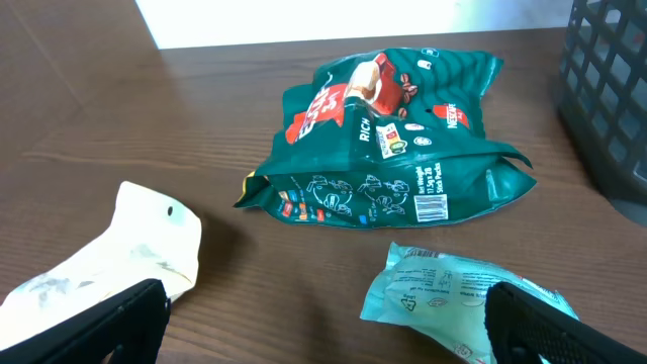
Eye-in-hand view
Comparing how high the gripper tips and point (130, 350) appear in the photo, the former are higher.
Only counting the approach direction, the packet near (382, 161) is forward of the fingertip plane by 144 millimetres.
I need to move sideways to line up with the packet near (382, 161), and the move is 41 millimetres right.
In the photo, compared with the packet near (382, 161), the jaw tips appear lower.
